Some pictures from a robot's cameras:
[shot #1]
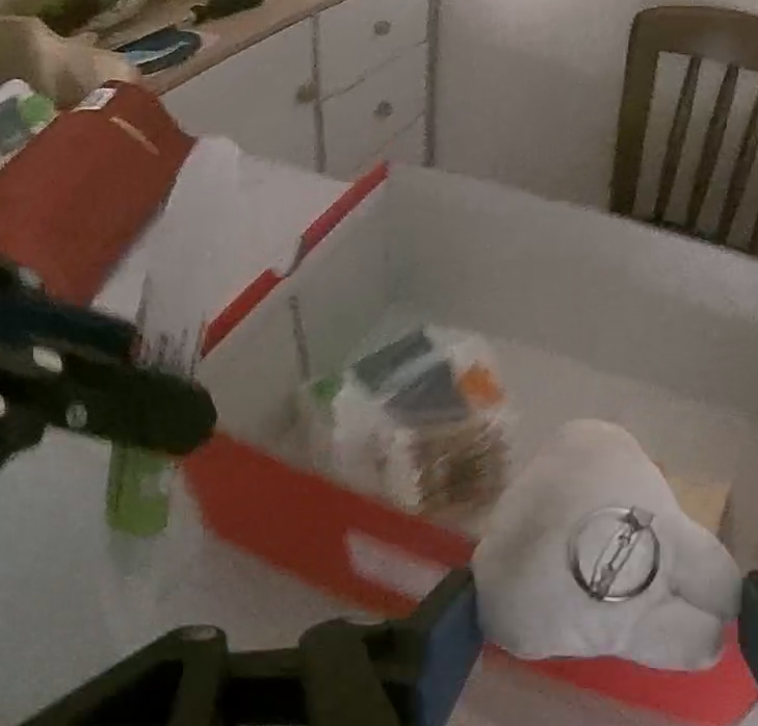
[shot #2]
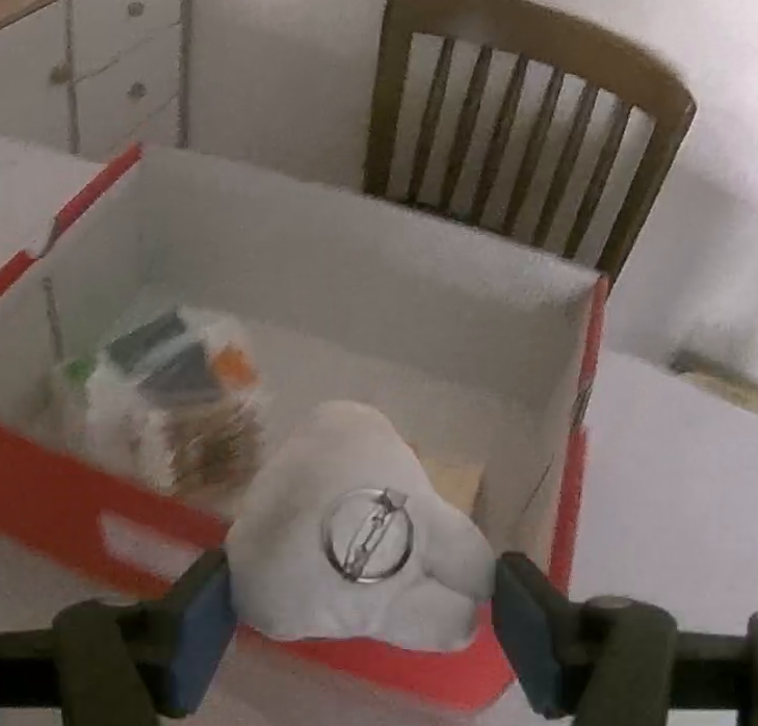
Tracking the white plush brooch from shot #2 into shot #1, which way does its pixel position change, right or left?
Right
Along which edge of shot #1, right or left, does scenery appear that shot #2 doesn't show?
Left
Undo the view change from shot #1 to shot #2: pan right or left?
Left
